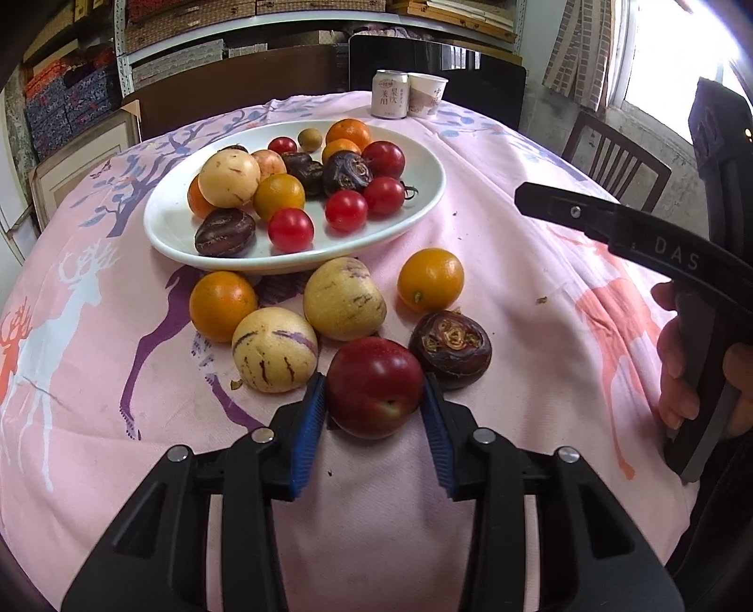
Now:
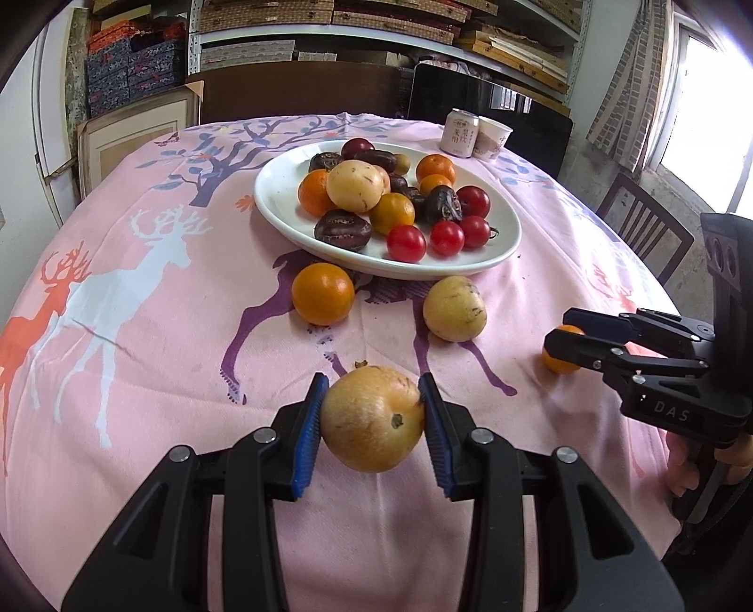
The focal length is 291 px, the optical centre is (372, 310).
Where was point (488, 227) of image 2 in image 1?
[401, 187]
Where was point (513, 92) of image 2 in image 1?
[462, 49]
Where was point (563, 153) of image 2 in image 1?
[520, 103]
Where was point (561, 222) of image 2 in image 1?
[512, 167]
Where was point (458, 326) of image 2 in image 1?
[338, 323]
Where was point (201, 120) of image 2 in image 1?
[141, 139]
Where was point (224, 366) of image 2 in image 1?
[123, 403]
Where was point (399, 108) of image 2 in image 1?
[340, 84]
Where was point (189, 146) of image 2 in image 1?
[118, 172]
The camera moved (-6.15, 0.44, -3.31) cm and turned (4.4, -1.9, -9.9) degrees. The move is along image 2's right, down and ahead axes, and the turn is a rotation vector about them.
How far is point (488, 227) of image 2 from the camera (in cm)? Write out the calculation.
Match in image 1: (401, 187)
Lens distortion: too large to triangulate
Depth ≈ 23.5 cm
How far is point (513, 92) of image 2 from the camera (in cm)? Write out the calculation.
Match in image 1: (462, 49)
Lens distortion: too large to triangulate
Depth ≈ 95.3 cm
